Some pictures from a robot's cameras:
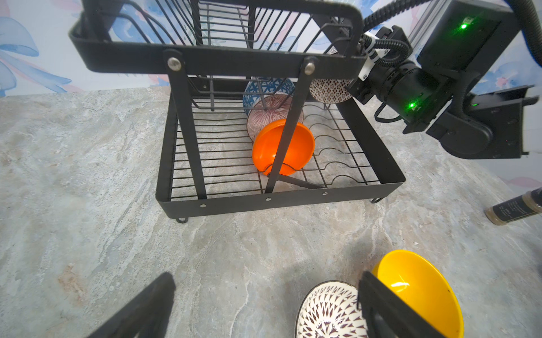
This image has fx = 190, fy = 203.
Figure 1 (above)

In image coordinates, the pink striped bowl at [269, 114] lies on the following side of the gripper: right.
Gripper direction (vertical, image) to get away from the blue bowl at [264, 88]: down.
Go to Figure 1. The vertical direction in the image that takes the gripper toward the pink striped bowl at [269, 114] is up.
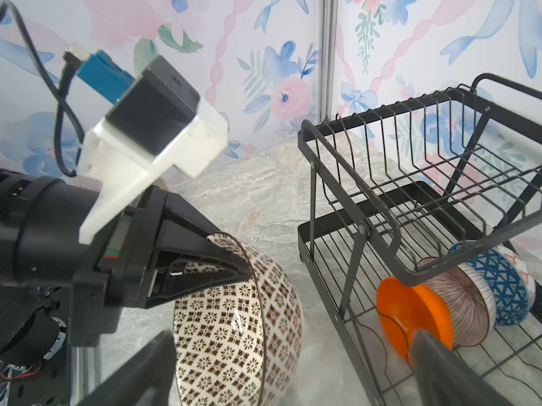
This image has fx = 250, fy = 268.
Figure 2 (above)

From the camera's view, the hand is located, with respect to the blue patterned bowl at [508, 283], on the left.
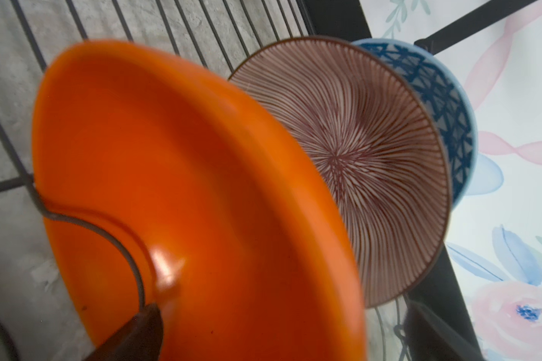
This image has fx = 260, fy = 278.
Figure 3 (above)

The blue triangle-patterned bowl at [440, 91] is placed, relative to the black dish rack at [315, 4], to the right in this shot.
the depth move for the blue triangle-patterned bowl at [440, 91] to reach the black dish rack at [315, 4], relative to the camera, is farther
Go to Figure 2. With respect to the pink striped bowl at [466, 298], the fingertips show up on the left side of the frame.
